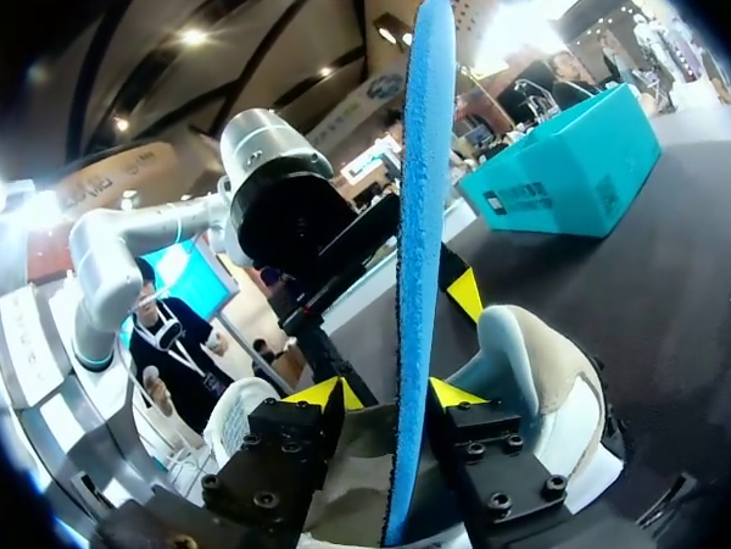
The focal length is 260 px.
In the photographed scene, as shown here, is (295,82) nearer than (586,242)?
No

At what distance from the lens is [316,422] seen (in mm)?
73

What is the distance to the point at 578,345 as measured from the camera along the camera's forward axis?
0.152m

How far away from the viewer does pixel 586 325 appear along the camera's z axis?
0.523 ft

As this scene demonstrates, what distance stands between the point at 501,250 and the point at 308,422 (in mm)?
461

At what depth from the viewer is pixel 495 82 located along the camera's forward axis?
4039mm

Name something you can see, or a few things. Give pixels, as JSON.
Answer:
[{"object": "blue underside", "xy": [418, 168]}]

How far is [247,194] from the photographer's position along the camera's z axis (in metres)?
0.132

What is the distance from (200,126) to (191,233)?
6003mm

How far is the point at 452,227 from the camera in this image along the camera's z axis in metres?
1.183

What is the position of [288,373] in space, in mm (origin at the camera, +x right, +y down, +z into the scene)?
(-601, 748, 1793)

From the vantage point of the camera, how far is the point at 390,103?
557.3 cm

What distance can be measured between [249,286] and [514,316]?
15.648 ft

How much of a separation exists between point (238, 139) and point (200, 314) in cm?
136.3

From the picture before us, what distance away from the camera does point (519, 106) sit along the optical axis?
13.430 ft

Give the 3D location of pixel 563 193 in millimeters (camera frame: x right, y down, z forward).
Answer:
(252, -109, 246)

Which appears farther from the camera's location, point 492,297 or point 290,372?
point 290,372

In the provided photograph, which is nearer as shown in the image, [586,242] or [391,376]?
[586,242]
